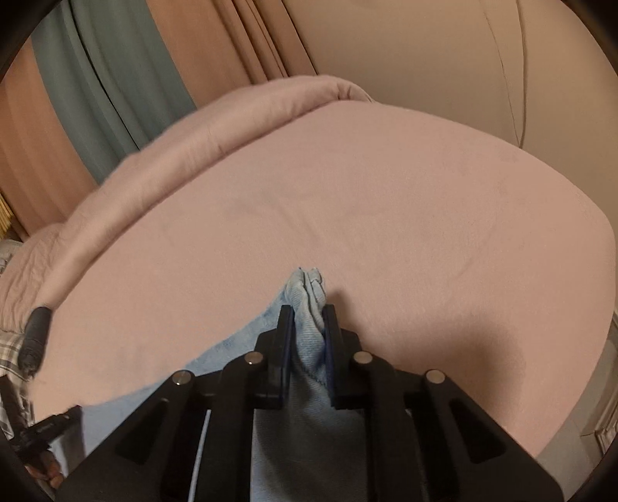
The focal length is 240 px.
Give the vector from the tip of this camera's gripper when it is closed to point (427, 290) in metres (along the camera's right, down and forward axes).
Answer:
(0.081, -0.009, 0.020)

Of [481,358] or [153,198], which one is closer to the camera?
[481,358]

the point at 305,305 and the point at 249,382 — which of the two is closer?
the point at 249,382

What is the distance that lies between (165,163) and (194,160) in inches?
3.32

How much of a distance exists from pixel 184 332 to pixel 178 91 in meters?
1.35

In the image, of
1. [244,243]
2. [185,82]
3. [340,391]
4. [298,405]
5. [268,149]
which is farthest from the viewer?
[185,82]

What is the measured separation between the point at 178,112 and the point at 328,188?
49.15 inches

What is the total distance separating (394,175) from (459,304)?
0.16 meters

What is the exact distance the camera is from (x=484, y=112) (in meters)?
0.46

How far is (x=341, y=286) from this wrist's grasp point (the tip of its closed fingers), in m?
0.05

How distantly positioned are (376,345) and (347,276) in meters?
0.06

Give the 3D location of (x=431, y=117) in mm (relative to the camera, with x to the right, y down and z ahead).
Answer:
(209, -232, 322)

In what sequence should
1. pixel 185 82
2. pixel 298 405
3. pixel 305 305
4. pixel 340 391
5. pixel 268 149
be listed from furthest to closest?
pixel 185 82 → pixel 268 149 → pixel 305 305 → pixel 298 405 → pixel 340 391

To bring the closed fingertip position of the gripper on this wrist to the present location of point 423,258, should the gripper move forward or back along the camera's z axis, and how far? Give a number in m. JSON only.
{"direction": "forward", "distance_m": 0.038}

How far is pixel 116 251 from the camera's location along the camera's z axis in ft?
1.41

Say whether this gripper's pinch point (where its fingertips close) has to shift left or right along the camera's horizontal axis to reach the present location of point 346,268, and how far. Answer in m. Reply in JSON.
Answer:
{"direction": "right", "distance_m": 0.028}

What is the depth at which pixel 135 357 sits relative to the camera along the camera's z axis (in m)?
0.20

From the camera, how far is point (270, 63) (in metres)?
1.01

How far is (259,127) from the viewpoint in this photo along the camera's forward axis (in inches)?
19.93

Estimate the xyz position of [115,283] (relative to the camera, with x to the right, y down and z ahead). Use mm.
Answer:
(-367, 59, 332)

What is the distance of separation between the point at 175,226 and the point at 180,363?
0.27m

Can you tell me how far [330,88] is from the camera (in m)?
0.51

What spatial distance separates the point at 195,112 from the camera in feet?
3.18

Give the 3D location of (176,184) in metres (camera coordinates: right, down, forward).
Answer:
(-0.327, -0.166, 0.499)

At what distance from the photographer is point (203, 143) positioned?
0.49m

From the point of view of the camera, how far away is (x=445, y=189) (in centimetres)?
20.5
